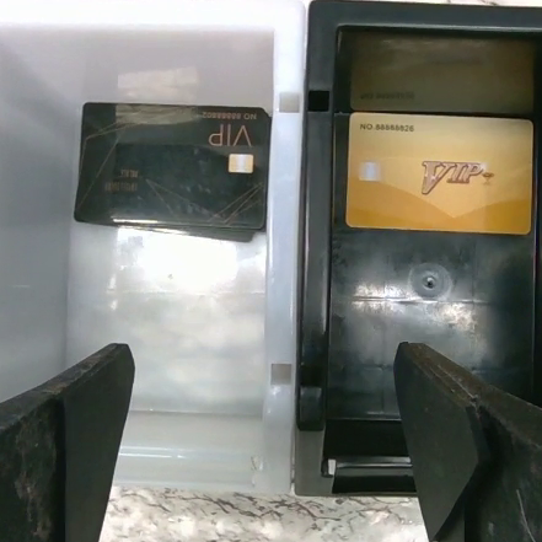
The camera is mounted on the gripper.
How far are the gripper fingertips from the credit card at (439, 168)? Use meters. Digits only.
0.144
